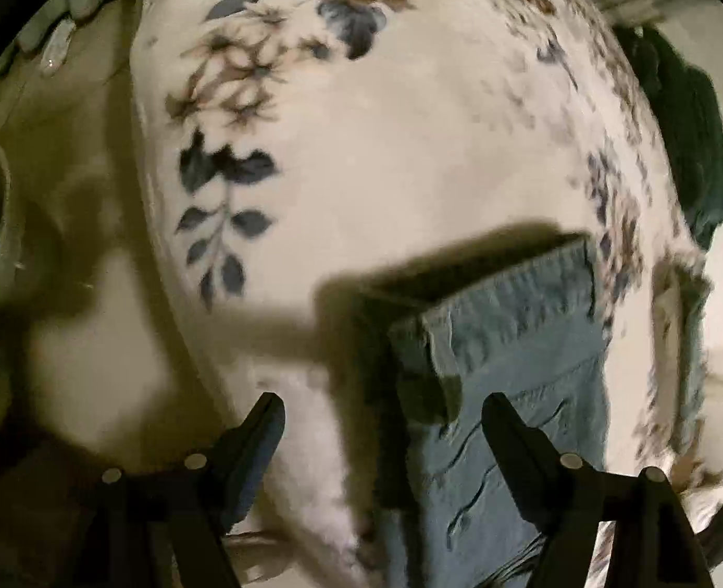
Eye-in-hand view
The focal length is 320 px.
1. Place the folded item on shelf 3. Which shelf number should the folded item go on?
It should go on shelf 3.
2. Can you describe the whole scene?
A gripper with two black fingers is held over a pale surface covered in a floral pattern. A folded blue-grey denim item lies on it, and more dark fabric is visible along the right side. A beige floor in shadow shows on the left.
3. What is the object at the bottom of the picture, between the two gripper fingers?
It looks like a folded piece of blue-grey denim clothing.
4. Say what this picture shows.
A black two-fingered gripper is above folded denim on a cream floral cover.
5. What distance separates the floral cloth at column 406, row 164 from the camera, in centimetres? Digits only.
13.6
